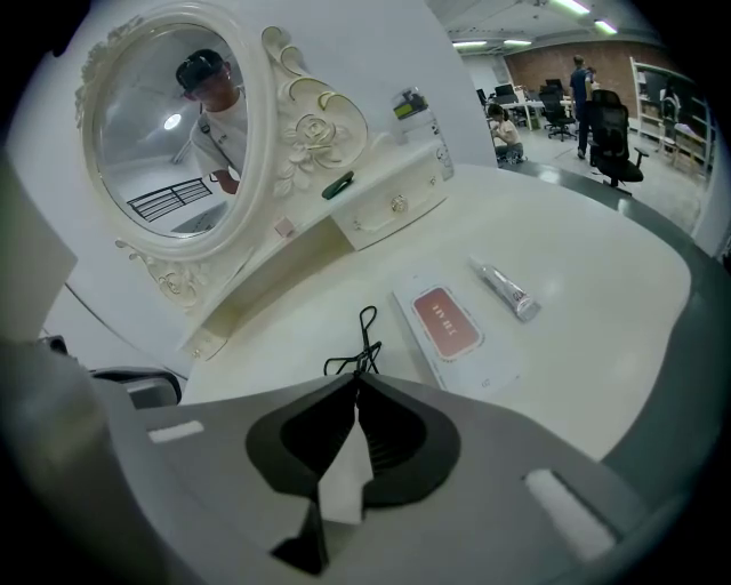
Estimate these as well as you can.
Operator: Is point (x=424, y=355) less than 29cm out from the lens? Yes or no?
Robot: Yes
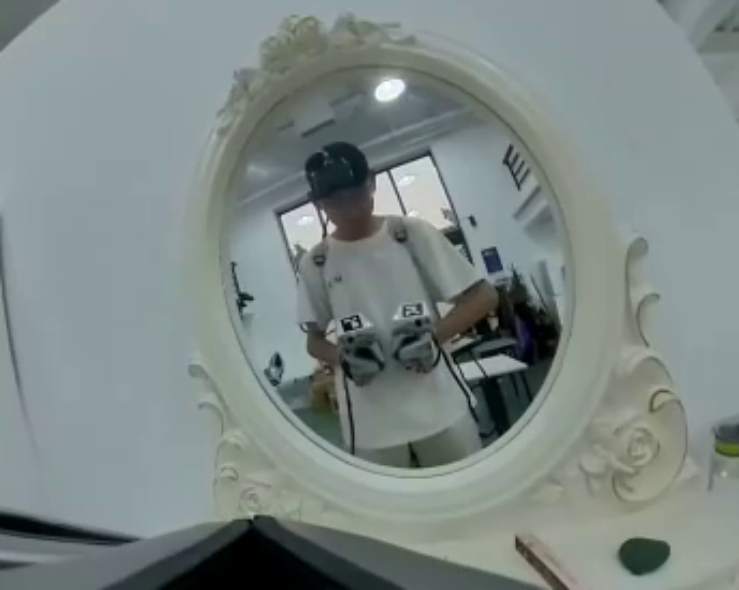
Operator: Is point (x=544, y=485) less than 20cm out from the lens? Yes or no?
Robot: No
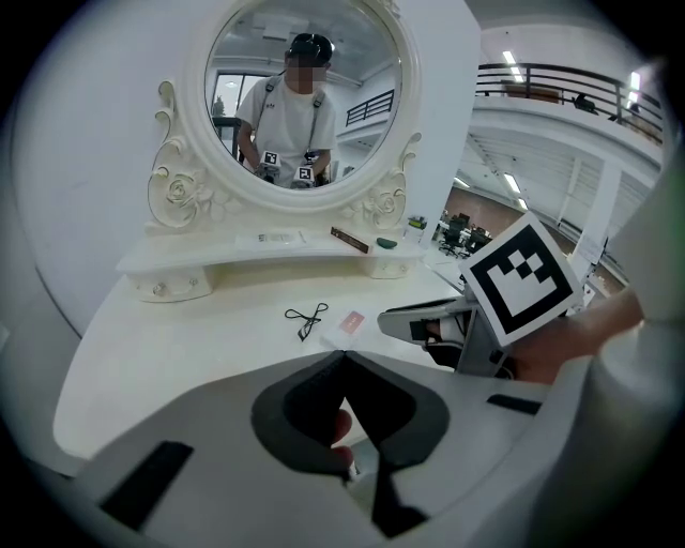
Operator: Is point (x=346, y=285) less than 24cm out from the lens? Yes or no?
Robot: No
